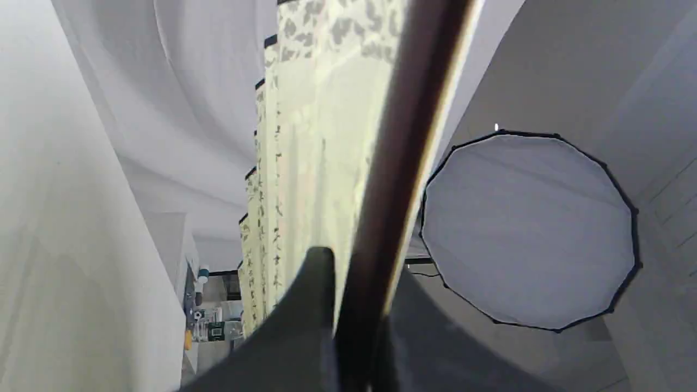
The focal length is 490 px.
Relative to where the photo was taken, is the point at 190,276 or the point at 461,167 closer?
the point at 190,276

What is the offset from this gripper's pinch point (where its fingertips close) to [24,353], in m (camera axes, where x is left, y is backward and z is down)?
(0.164, -0.129, 0.066)

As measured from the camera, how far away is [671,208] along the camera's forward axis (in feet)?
10.841

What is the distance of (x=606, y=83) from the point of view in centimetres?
324.4

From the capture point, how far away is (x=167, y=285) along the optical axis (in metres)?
0.602

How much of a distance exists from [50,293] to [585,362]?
3804mm

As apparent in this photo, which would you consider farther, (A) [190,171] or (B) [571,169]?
(B) [571,169]

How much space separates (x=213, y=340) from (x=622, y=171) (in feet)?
11.155

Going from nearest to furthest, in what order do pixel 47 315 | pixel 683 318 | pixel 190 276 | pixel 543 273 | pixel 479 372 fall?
pixel 479 372 < pixel 47 315 < pixel 190 276 < pixel 543 273 < pixel 683 318

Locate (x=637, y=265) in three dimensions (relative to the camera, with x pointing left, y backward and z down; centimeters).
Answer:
(-113.6, -190.5, 38.1)

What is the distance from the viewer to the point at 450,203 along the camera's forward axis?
1980 millimetres

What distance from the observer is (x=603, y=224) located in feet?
6.414

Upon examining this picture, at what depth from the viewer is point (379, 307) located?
0.087 meters

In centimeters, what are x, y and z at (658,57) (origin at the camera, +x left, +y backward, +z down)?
(-196.7, -308.1, -68.4)

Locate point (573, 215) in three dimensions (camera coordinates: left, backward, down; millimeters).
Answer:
(-915, -1966, 192)

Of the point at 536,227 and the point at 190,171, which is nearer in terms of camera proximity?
the point at 190,171

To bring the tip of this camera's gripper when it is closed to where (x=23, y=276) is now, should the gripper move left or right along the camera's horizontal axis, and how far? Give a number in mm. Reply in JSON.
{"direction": "left", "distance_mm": 162}

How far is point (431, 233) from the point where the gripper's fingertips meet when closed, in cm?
185.2

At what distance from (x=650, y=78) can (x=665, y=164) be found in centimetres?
88.4

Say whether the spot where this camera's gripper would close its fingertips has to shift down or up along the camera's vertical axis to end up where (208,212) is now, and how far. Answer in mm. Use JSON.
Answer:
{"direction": "down", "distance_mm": 135}

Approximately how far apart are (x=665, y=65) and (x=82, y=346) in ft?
11.949

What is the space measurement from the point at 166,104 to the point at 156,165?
25.2 centimetres

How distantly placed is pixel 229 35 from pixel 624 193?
170.2 centimetres

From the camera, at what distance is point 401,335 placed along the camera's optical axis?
7.7 centimetres

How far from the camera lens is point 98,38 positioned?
1.216m

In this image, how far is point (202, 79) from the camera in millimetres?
1346

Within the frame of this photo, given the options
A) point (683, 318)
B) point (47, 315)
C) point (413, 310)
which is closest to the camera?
point (413, 310)
